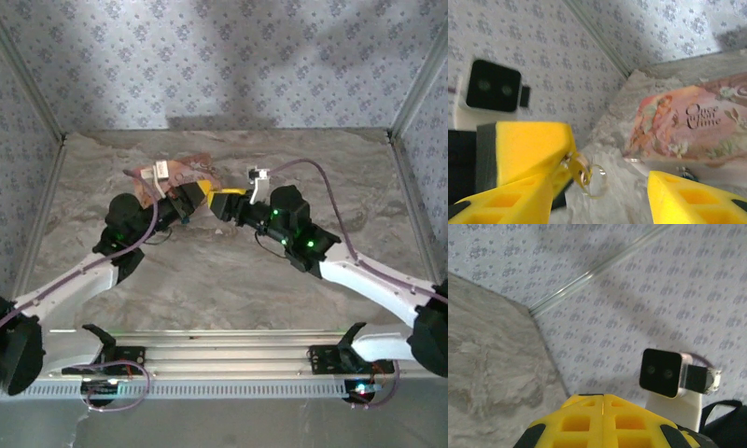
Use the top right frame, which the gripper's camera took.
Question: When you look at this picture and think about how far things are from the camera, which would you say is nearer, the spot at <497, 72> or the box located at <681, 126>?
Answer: the spot at <497, 72>

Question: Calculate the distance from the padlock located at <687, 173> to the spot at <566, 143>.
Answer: 285 millimeters

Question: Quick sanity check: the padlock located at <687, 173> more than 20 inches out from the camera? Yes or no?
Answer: no

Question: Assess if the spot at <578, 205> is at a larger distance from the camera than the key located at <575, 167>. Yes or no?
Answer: yes

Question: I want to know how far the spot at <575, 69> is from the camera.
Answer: 730 millimeters

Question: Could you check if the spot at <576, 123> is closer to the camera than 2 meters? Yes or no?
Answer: yes

